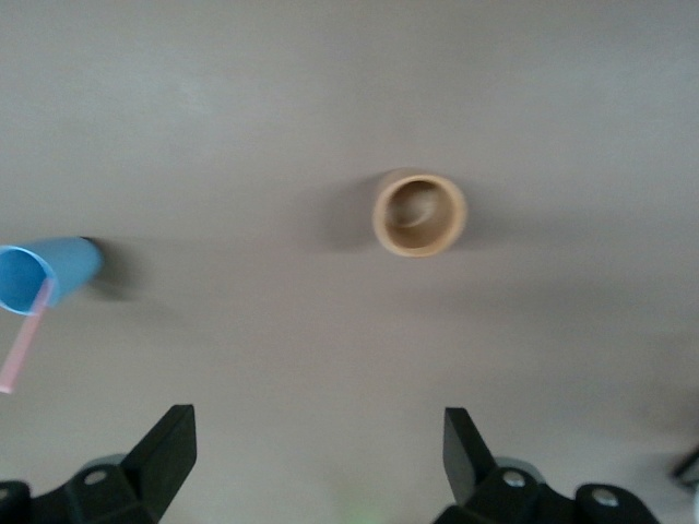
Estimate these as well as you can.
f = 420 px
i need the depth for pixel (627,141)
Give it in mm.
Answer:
495 mm.
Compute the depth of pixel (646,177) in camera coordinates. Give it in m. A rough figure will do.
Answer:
0.51 m.
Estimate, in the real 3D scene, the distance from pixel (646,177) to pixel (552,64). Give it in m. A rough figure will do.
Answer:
0.18 m.
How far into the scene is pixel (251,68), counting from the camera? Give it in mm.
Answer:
487 mm.
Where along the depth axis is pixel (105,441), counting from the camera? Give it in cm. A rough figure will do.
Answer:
64 cm.
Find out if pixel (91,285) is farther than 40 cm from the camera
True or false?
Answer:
True.
